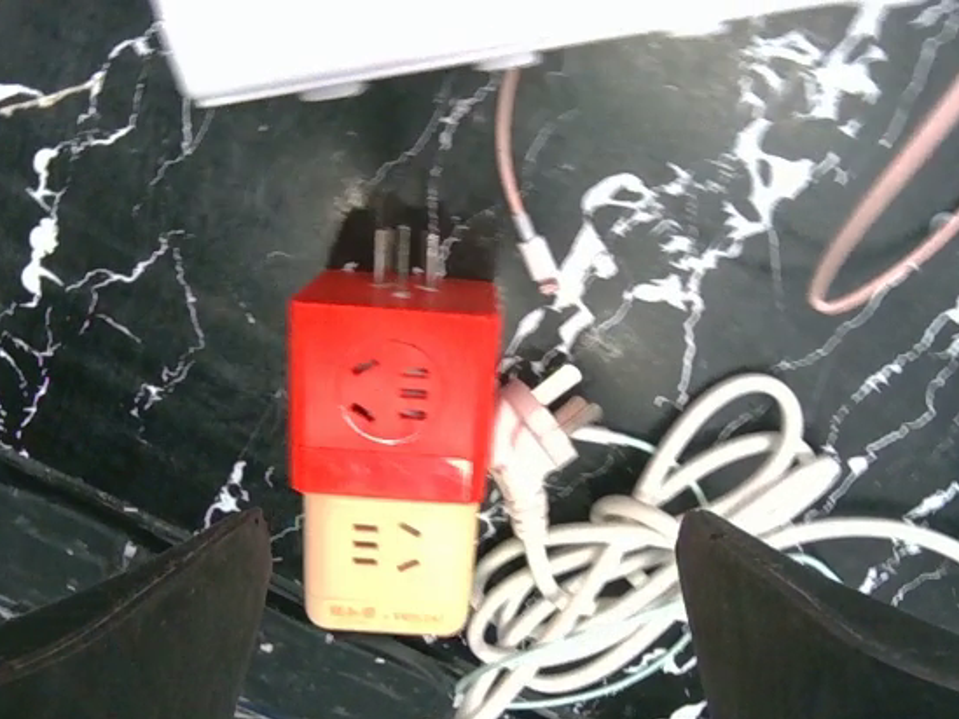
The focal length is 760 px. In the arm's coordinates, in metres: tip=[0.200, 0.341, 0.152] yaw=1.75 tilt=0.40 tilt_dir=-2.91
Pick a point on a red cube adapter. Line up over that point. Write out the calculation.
Red cube adapter: pixel (395, 341)
Spot straight below the gripper: (477, 371)
Error right in the picture ≈ -0.023 m
Error up in the picture ≈ 0.009 m
Picture right, in the arm's axes = (cos(yaw), sin(yaw)) = (cos(1.75), sin(1.75)) = (-0.178, 0.984)
Picture up, in the arm's axes = (-sin(yaw), cos(yaw)) = (-0.984, -0.178)
Move = error right × picture right + error up × picture up = -0.023 × (-0.178, 0.984) + 0.009 × (-0.984, -0.178) = (-0.005, -0.024) m
Goal = tip + move = (0.200, 0.341) + (-0.005, -0.024) = (0.195, 0.317) m
Length of the move = √((-0.005)² + (-0.024)²) = 0.025 m
Already lined up (within 0.02 m)? 0.025 ≥ 0.02, so no
